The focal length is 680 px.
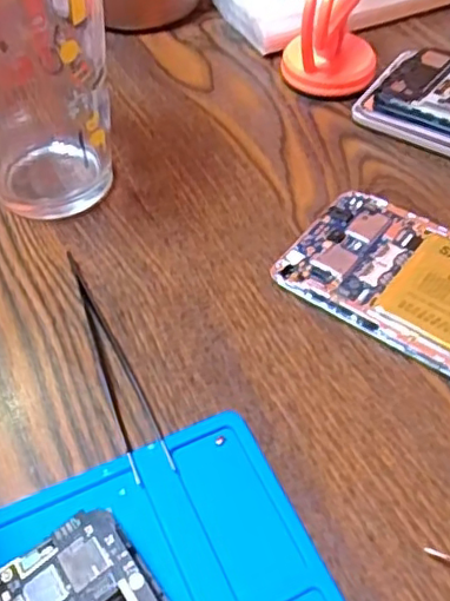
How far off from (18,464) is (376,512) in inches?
5.04

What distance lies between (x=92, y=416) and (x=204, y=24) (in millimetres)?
290

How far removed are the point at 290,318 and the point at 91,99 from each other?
12.5 cm

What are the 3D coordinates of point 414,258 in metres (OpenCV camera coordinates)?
(0.083, -0.018, 0.296)

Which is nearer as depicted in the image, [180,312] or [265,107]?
[180,312]

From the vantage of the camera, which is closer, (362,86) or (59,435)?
(59,435)

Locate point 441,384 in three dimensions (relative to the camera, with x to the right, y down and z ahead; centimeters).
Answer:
(8.4, 3.3, 26.4)

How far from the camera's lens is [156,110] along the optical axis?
15.49 inches

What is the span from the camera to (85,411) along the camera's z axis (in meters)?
0.263

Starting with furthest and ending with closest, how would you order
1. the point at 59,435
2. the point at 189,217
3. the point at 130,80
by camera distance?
the point at 130,80 > the point at 189,217 > the point at 59,435

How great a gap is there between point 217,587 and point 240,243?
0.503 ft

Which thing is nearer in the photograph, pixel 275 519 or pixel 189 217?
pixel 275 519

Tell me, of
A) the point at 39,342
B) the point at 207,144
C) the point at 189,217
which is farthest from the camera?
the point at 207,144

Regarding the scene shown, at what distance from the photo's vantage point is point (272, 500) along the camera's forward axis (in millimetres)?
237

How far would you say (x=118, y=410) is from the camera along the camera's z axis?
26.4 cm

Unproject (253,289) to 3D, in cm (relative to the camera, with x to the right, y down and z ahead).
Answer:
(1.3, -0.5, 29.9)

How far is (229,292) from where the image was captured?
29.9cm

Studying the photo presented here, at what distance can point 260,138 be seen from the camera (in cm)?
36.7

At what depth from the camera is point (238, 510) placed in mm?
234

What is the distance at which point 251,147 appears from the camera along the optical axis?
1.191 feet

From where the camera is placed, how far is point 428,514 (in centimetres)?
23.3

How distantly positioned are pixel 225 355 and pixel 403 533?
9.5 cm

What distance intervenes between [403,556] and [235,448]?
0.222 ft
